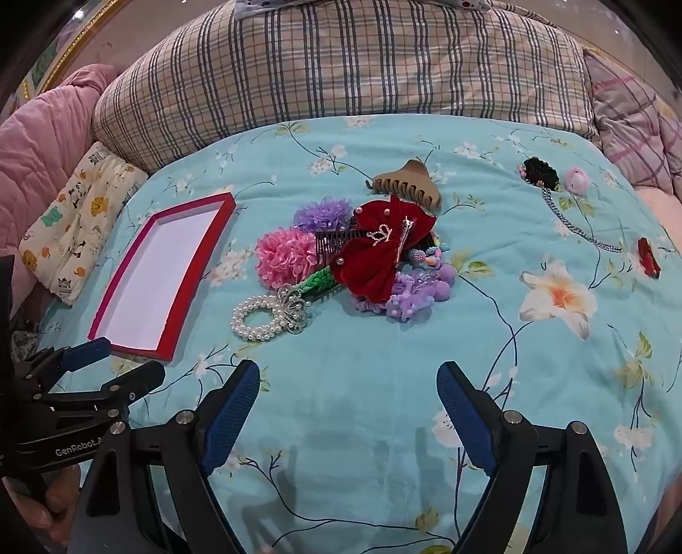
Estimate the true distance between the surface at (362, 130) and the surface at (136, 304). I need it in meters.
about 0.499 meters
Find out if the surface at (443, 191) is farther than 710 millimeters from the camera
no
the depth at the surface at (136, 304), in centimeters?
about 31.4 centimeters
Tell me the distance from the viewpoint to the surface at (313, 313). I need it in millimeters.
about 262 millimeters
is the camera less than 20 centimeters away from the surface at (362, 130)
no
